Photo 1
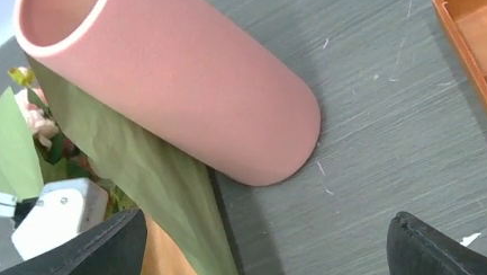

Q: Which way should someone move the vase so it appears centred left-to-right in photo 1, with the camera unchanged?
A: Right
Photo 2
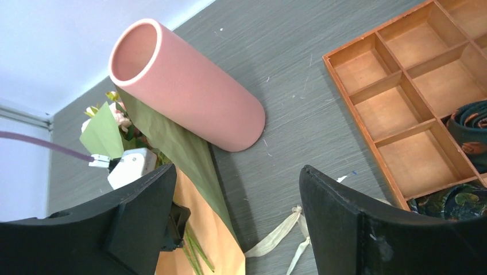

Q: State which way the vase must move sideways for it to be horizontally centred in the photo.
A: Right
